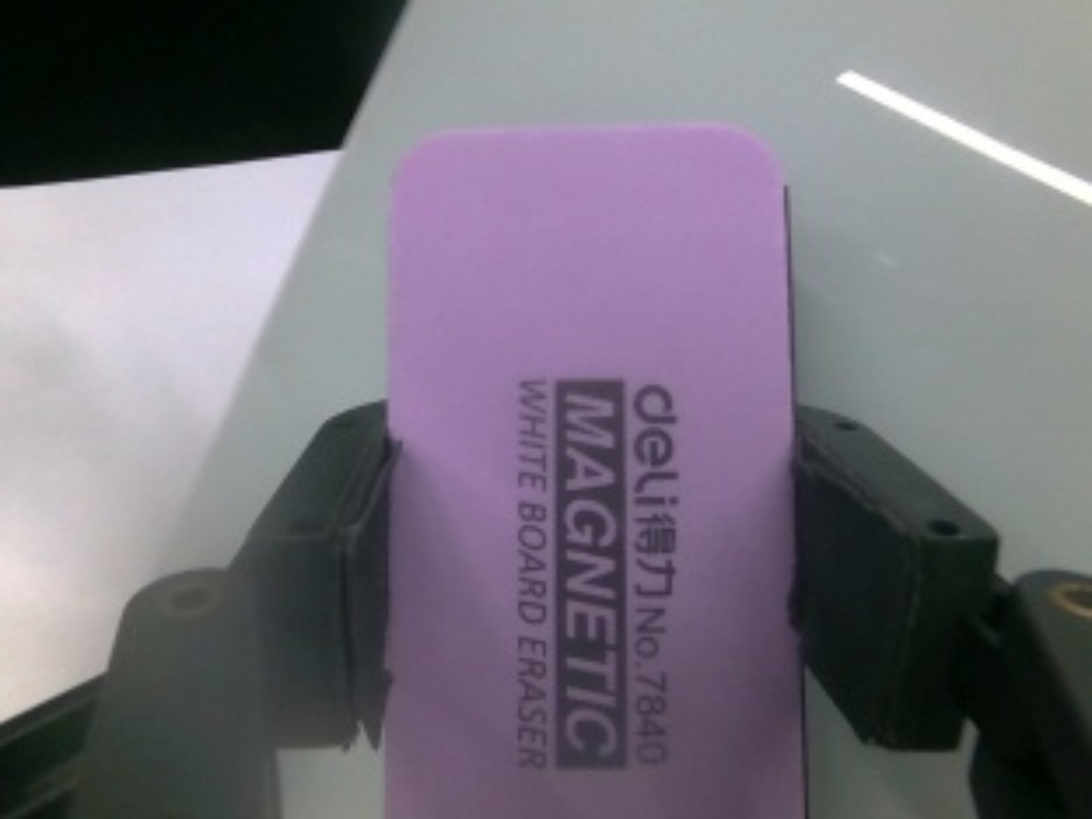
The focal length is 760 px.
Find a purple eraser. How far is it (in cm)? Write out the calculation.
Position in the image: (596, 666)
Edge pixels: (397, 479), (789, 479)
Size in pixels = 789 - 397 = 392 px
True size: about 4.3 cm
Distance = focal length * true size / size in pixels = 760 * 4.3 / 392 = 8.3 cm
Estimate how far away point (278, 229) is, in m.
0.45
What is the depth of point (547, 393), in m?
0.08
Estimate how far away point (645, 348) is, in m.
0.08
